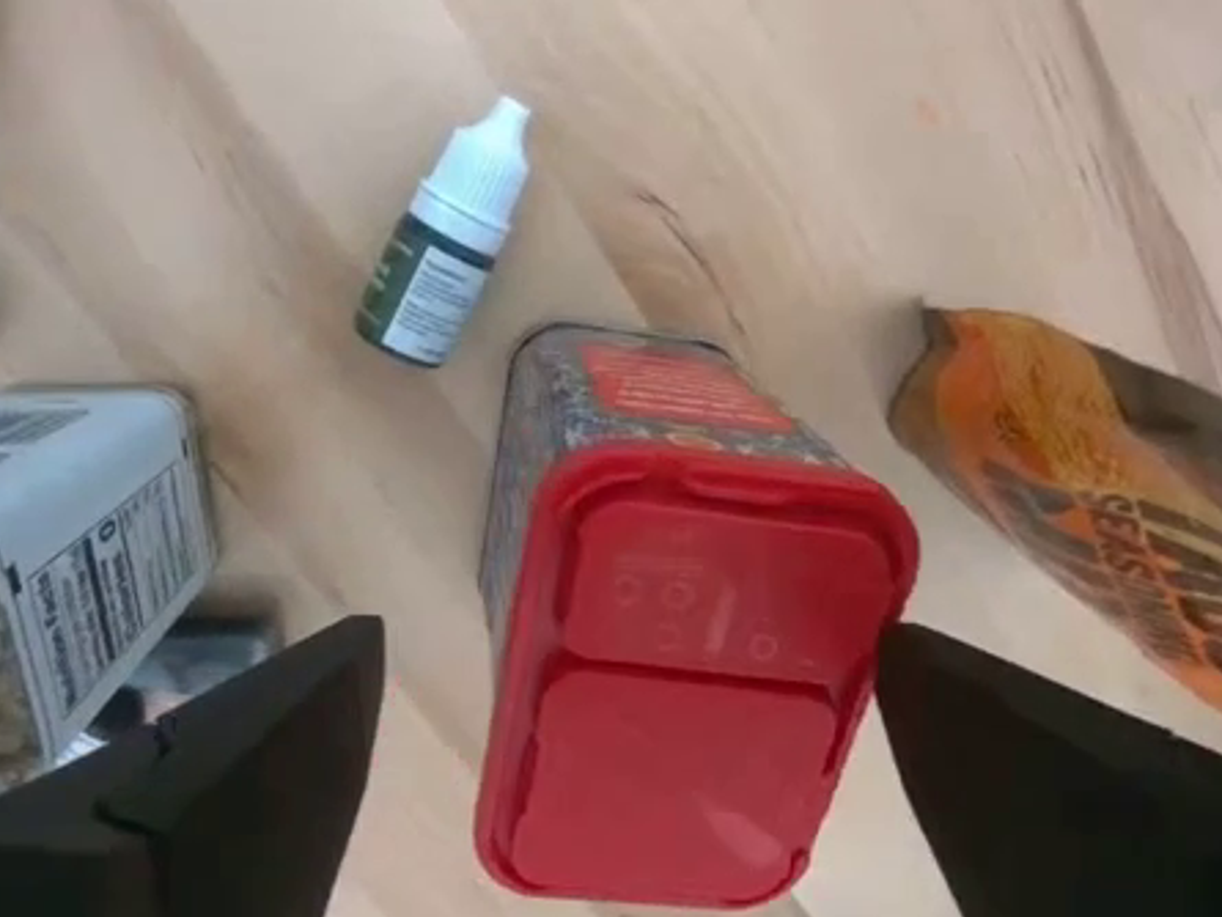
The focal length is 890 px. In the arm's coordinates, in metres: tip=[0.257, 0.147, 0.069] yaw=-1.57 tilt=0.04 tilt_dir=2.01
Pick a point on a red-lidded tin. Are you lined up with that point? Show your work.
Red-lidded tin: pixel (679, 674)
Going straight down, the gripper lands at: (650, 648)
Gap right in the picture ≈ 0.004 m
Gap up in the picture ≈ -0.003 m
Picture right, in the arm's axes = (cos(yaw), sin(yaw)) = (cos(-1.57), sin(-1.57)) = (0.001, -1.000)
Picture up, in the arm's axes = (-sin(yaw), cos(yaw)) = (1.000, 0.001)
Move = gap right · picture right + gap up · picture up = 0.004 · (0.001, -1.000) + (-0.003) · (1.000, 0.001) = (-0.003, -0.004) m
Target = tip + move = (0.257, 0.147) + (-0.003, -0.004) = (0.254, 0.143) m
Length of the move = √((-0.003)² + (-0.004)²) = 0.005 m
Lined up (within 0.02 m)? 0.005 < 0.02, so yes
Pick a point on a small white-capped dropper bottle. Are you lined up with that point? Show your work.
Small white-capped dropper bottle: pixel (440, 231)
Going straight down, the gripper lands at: (650, 648)
Gap right in the picture ≈ -0.034 m
Gap up in the picture ≈ 0.044 m
Picture right, in the arm's axes = (cos(yaw), sin(yaw)) = (cos(-1.57), sin(-1.57)) = (0.001, -1.000)
Picture up, in the arm's axes = (-sin(yaw), cos(yaw)) = (1.000, 0.001)
Move = gap right · picture right + gap up · picture up = -0.034 · (0.001, -1.000) + 0.044 · (1.000, 0.001) = (0.044, 0.034) m
Target = tip + move = (0.257, 0.147) + (0.044, 0.034) = (0.301, 0.181) m
Length of the move = √(0.044² + 0.034²) = 0.056 m
Lined up (within 0.02 m)? 0.056 ≥ 0.02, so no
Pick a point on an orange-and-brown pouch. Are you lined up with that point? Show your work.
Orange-and-brown pouch: pixel (1190, 594)
Going straight down, the gripper lands at: (650, 648)
Gap right in the picture ≈ 0.065 m
Gap up in the picture ≈ 0.007 m
Picture right, in the arm's axes = (cos(yaw), sin(yaw)) = (cos(-1.57), sin(-1.57)) = (0.001, -1.000)
Picture up, in the arm's axes = (-sin(yaw), cos(yaw)) = (1.000, 0.001)
Move = gap right · picture right + gap up · picture up = 0.065 · (0.001, -1.000) + 0.007 · (1.000, 0.001) = (0.007, -0.065) m
Target = tip + move = (0.257, 0.147) + (0.007, -0.065) = (0.264, 0.082) m
Length of the move = √(0.007² + (-0.065)²) = 0.065 m
Lined up (within 0.02 m)? 0.065 ≥ 0.02, so no
